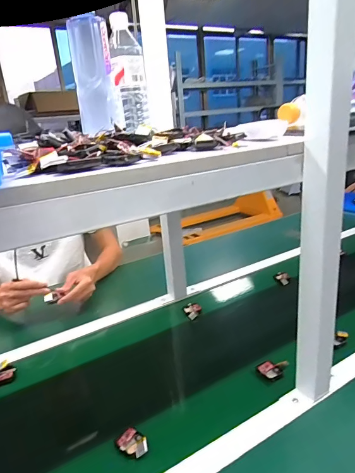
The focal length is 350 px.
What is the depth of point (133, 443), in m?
0.520
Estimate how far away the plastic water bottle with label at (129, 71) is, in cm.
65.2
